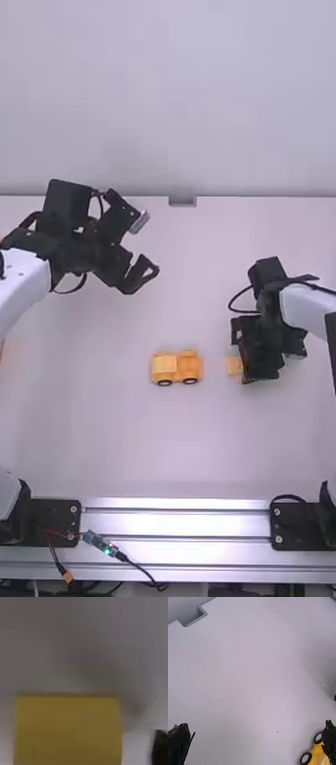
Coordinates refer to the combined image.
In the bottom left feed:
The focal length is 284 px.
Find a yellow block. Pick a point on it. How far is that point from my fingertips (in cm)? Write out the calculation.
Where the fingertips would meet: at (45, 748), depth ≈ 9.5 cm
Yellow block: at (68, 738), depth ≈ 8.2 cm
Forward = object depth - fingertip depth = 8.2 - 9.5 = -1.3 cm
Right of the fingertips ≈ 0.6 cm
Down from the fingertips ≈ -0.7 cm
Distance = √(forward² + right² + down²) = √((-1.3)² + 0.6² + (-0.7)²) = 1.6 cm
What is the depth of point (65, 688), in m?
0.09
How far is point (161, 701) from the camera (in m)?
0.09
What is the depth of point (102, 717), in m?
0.08
